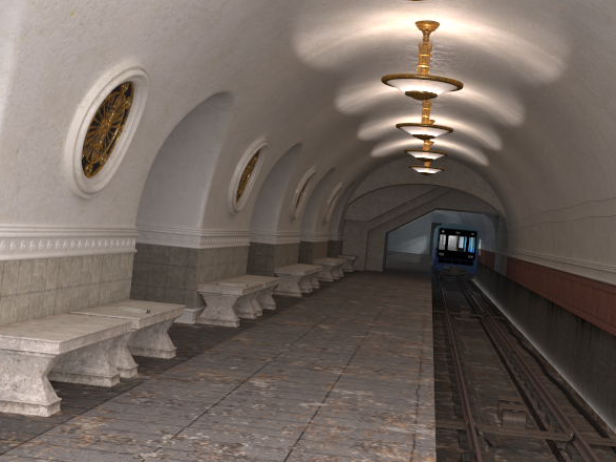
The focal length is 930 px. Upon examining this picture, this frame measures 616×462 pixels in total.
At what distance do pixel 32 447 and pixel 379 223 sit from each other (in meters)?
26.9

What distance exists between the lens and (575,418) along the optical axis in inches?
532

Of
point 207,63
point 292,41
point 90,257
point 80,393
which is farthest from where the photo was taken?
point 292,41

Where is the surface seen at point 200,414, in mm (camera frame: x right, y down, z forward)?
(-761, 1305, 6807)

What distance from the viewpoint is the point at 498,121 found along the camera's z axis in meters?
17.4

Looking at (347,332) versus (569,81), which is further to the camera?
(347,332)

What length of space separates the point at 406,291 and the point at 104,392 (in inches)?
635

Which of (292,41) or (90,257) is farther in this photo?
(292,41)

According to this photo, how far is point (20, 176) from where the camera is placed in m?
6.76

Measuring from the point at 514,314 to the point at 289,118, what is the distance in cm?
1552

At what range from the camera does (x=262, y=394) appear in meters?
7.77

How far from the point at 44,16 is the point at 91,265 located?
294cm

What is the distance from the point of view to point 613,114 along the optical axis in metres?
10.5

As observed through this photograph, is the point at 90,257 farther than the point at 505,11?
No

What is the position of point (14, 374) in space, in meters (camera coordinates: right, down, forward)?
(-1.96, 0.95, 6.42)

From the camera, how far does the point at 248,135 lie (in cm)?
1291

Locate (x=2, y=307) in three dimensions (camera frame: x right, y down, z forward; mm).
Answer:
(-2163, 534, 6776)

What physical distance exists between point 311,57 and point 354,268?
20147mm

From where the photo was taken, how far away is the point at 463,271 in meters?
48.1

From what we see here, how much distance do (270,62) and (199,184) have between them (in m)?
2.10

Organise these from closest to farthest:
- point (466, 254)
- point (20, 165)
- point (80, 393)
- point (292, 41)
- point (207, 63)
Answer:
point (20, 165) < point (80, 393) < point (207, 63) < point (292, 41) < point (466, 254)

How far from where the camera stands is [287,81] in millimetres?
12282

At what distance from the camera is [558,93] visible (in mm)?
12004
